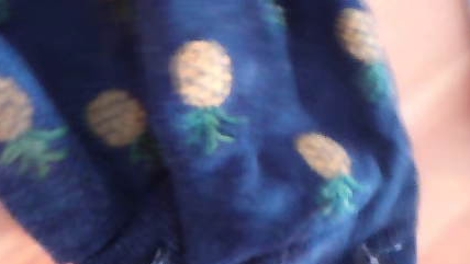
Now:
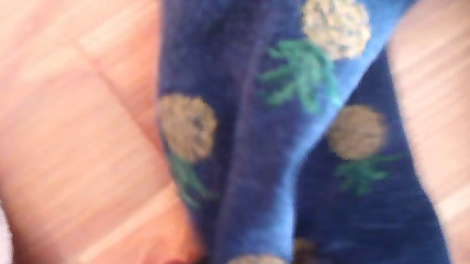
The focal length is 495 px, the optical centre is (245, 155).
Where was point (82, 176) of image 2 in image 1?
out of view
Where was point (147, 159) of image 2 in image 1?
out of view
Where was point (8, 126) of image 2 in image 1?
out of view
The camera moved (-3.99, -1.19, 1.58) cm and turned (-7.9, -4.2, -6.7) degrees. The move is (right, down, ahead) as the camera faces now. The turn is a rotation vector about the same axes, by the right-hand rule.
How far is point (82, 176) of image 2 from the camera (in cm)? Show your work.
Same point in image 1: out of view, so can't triangulate
Depth: about 12.0 cm
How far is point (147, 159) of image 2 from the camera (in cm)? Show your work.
Same point in image 1: out of view, so can't triangulate
Depth: about 12.2 cm
